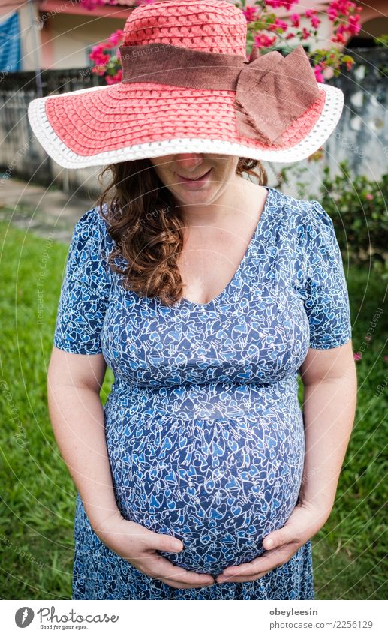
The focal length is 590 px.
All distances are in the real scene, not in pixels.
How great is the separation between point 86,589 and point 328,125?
1118 millimetres

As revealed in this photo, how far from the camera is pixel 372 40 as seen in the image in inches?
114

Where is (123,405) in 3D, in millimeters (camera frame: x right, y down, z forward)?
(-139, 171, 1156)

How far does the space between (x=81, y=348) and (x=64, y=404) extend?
12cm

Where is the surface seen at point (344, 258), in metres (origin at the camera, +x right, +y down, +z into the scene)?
(0.88, -0.35, 3.45)

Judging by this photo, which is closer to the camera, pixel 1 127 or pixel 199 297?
pixel 199 297

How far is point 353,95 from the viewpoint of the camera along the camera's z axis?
3.23 meters

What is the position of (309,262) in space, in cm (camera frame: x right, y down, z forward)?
(22, -11, 112)

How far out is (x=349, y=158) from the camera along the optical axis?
337 centimetres

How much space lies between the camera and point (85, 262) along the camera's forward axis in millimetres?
1119

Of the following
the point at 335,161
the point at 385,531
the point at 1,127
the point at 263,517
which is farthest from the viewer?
the point at 1,127

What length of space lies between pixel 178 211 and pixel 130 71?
0.27 metres

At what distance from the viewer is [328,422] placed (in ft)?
4.01

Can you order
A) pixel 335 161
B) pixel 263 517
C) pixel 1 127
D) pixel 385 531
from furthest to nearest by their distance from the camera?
1. pixel 1 127
2. pixel 335 161
3. pixel 385 531
4. pixel 263 517

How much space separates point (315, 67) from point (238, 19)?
1.28m

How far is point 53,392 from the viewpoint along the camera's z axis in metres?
1.20

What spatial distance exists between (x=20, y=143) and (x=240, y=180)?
4.16 metres

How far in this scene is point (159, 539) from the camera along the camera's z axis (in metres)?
1.08

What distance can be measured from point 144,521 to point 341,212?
2.41m

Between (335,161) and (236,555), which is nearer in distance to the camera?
(236,555)

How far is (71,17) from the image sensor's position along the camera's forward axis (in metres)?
2.65

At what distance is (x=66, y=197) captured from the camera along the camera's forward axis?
4980 millimetres

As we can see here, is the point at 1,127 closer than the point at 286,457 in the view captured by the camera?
No
